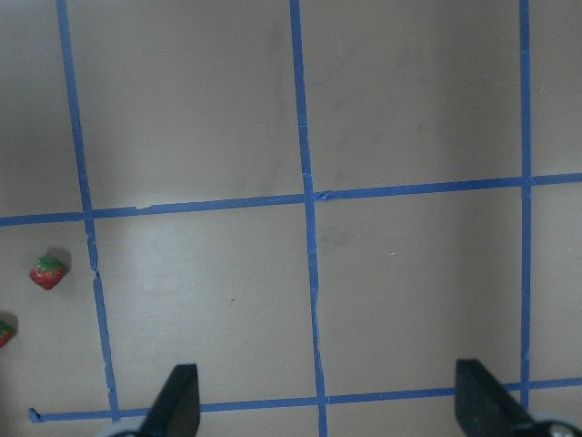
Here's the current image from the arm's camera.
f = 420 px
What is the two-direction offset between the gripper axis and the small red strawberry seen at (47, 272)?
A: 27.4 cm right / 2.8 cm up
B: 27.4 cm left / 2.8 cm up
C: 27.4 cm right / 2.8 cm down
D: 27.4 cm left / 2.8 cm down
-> D
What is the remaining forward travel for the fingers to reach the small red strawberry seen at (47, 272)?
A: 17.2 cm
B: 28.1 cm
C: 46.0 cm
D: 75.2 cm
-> B
